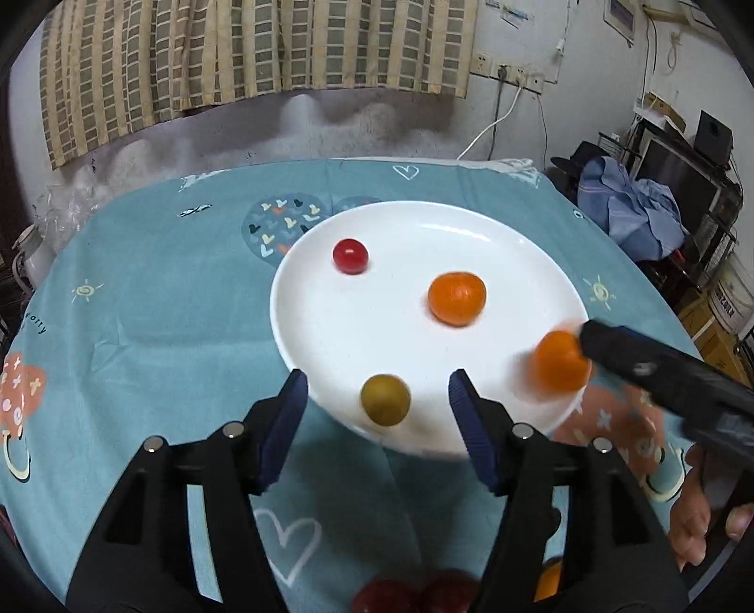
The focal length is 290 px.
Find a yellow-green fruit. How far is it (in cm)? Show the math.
Location: (385, 400)
Edges: (360, 400), (410, 400)
Size in pixels = 410 - 360 = 50 px
Physical size ≈ 2.7 cm
Depth = focal length × physical size / size in pixels = 290 × 2.7 / 50 = 15.7 cm
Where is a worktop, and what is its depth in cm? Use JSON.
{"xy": [141, 330], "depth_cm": 19.0}
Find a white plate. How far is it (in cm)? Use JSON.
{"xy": [301, 340], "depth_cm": 18.4}
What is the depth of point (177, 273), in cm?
23.9
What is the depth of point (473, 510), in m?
0.129
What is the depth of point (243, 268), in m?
0.250
